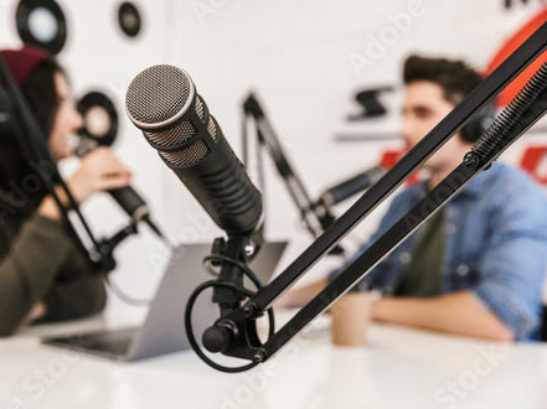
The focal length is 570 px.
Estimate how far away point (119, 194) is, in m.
1.023
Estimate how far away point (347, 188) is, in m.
1.006
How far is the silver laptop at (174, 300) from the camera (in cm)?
88.6
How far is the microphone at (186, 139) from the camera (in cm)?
44.4
